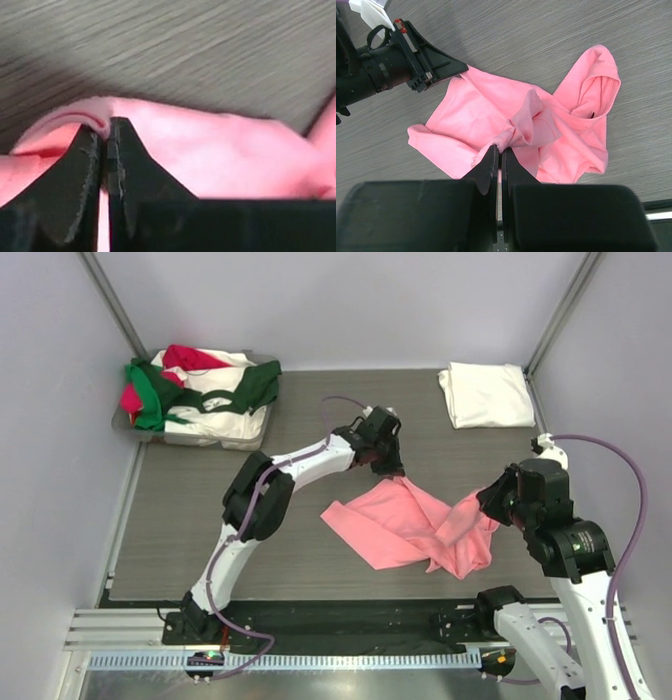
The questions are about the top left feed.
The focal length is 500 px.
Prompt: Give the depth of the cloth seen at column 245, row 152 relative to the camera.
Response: Around 24.3 cm.

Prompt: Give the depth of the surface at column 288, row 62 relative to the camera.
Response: Around 25.5 cm.

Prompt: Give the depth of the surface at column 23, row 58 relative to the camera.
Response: Around 16.1 cm.

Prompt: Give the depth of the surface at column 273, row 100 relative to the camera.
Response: Around 26.1 cm.

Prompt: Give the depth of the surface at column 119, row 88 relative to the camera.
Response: Around 19.3 cm.

